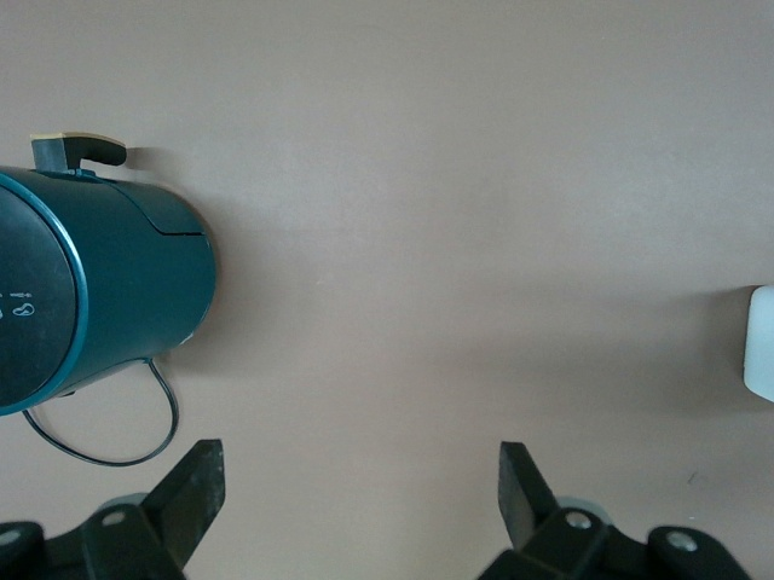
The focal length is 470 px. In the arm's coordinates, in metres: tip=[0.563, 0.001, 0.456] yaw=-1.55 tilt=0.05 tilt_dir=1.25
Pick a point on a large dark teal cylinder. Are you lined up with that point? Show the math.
Large dark teal cylinder: at (109, 260)
Where the gripper would land: (400, 317)
Error right in the picture ~ -0.246 m
Error up in the picture ~ 0.080 m
Picture right, in the arm's axes = (cos(yaw), sin(yaw)) = (cos(-1.55), sin(-1.55)) = (0.021, -1.000)
Picture up, in the arm's axes = (-sin(yaw), cos(yaw)) = (1.000, 0.021)
Move = error right * picture right + error up * picture up = -0.246 * (0.021, -1.000) + 0.080 * (1.000, 0.021) = (0.075, 0.248) m
Target = tip + move = (0.563, 0.001) + (0.075, 0.248) = (0.638, 0.249) m
Length of the move = sqrt(0.075**2 + 0.248**2) = 0.259 m
Lined up (within 0.02 m)? 0.259 >= 0.02, so no
